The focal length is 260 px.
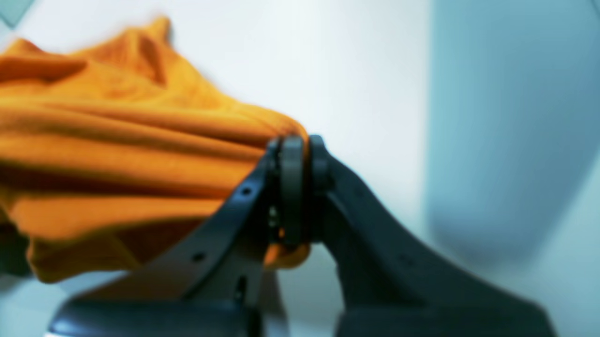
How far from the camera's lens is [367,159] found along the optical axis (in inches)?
8.08

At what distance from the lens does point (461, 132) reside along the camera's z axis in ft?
0.649

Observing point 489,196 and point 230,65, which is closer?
point 489,196

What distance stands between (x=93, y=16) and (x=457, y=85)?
1.495ft

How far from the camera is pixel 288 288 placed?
0.190 m

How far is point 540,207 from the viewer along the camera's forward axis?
0.564 feet

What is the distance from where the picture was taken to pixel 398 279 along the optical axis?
2.02 inches

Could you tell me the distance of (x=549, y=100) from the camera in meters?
0.193

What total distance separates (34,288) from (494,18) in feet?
1.580

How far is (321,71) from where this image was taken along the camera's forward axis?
24.0cm

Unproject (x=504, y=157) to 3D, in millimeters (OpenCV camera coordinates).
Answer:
(149, -8, 186)

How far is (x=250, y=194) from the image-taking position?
8.2 centimetres

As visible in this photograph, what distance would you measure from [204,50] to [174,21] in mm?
70

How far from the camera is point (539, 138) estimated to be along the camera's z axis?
0.610 feet

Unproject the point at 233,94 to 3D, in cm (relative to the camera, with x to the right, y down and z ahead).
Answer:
(-6.6, -7.3, 25.2)

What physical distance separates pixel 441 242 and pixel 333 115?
0.128 metres

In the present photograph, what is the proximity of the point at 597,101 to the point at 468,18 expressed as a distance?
0.118m

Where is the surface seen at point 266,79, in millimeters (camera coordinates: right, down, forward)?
(-34, -87, 250)

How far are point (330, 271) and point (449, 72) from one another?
0.190m

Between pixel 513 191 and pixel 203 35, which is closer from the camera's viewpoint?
pixel 513 191

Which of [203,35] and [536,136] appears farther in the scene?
[203,35]
